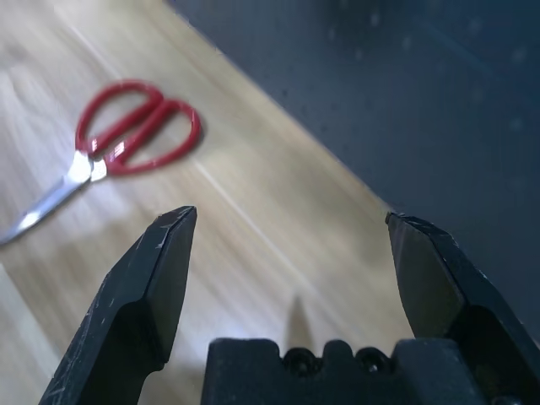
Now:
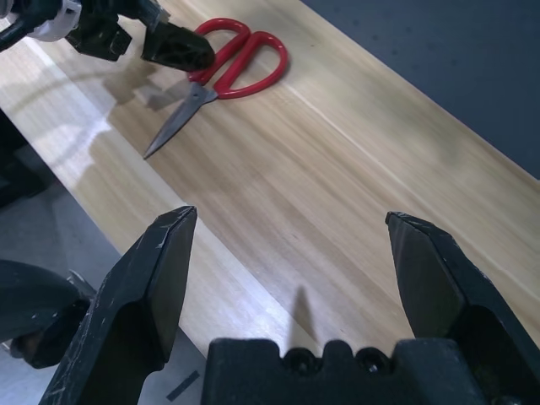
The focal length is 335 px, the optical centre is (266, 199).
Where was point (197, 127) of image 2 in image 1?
[74, 212]
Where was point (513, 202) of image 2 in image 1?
hidden
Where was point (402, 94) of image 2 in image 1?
[329, 175]
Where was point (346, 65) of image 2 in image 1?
[269, 138]
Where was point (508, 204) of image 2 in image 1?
hidden
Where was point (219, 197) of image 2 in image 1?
[78, 308]
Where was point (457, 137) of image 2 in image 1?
[387, 231]
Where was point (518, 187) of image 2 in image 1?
hidden
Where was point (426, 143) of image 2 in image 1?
[349, 239]
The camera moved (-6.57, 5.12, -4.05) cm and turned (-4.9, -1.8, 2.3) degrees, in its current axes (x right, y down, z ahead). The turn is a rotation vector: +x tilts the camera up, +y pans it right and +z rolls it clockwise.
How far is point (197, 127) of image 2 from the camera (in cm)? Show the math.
Match in image 1: (74, 212)
Lens distortion: small
Corrected for the turn = (74, 212) rotated by (4.9, 1.8, -2.3) degrees = (88, 191)
Disparity in x = 88 - 197 = -109 px
Pixels from centre = 88 - 266 = -178 px
Depth = (focal length * move right - pixels from centre * move ahead) / disparity = (335 * (-6.57) - (-178) * (-4.05)) / (-109) = (-2200.95 - 720.9) / (-109) = -2921.85 / (-109) = 26.8 cm
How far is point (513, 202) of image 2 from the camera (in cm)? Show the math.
Match in image 1: hidden, so can't triangulate
Depth by eye: about 25.4 cm
